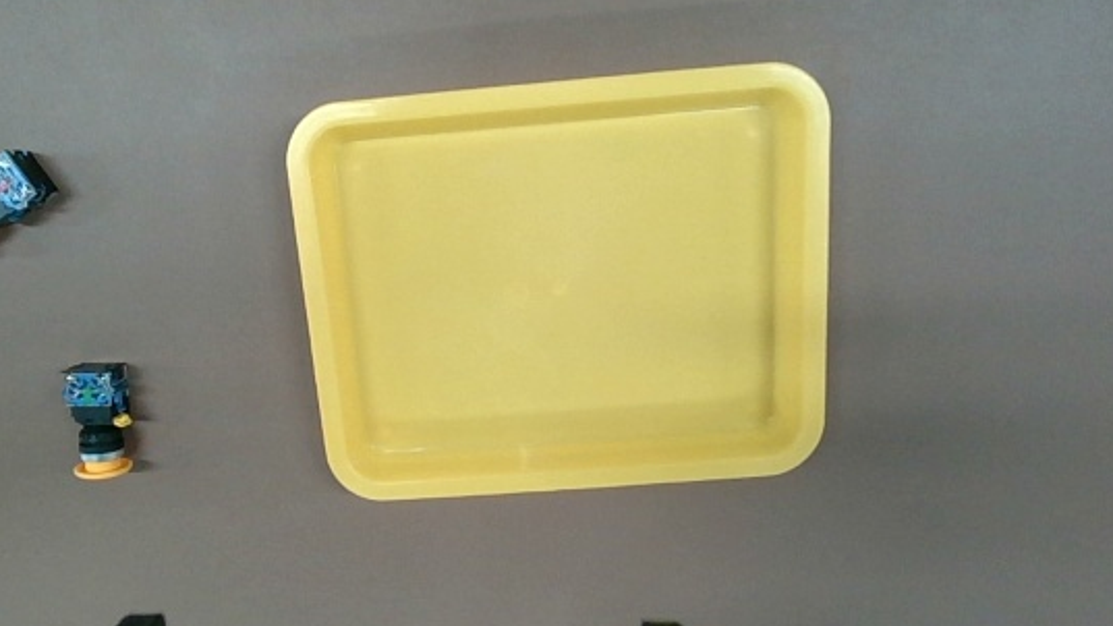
Operator: Tell me the width of the yellow tray in the real world. Use centimeters.
Robot: ~33.3 centimetres
Operator: What's the camera's distance to the yellow tray in centimeters?
Robot: ~53.7 centimetres
